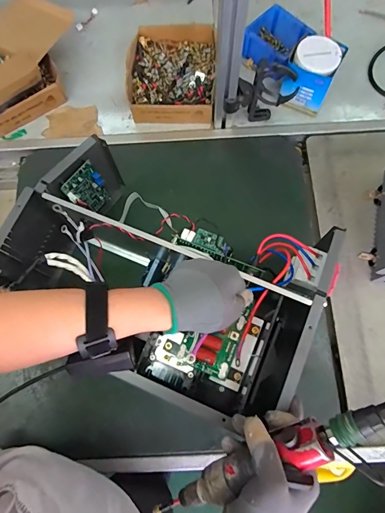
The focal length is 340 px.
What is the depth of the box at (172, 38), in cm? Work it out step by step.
Edge pixels: (170, 24), (170, 123)
Actual span ≈ 22.3 cm
Apparent span = 123 - 24 = 99 px
Distance from the camera = focal length · actual span / apparent span = 340 · 22.3 / 99 = 76.6 cm
